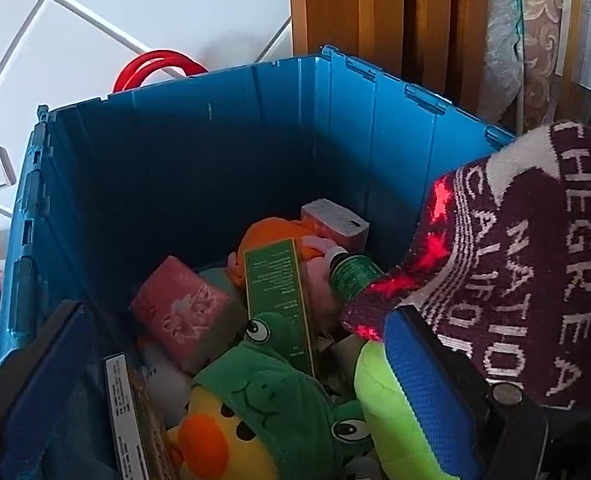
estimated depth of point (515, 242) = 18.0 cm.
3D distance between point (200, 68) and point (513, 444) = 64.8 cm.
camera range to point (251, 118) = 55.0 cm.
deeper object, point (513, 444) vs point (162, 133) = Point (162, 133).
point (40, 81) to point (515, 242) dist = 73.6 cm.
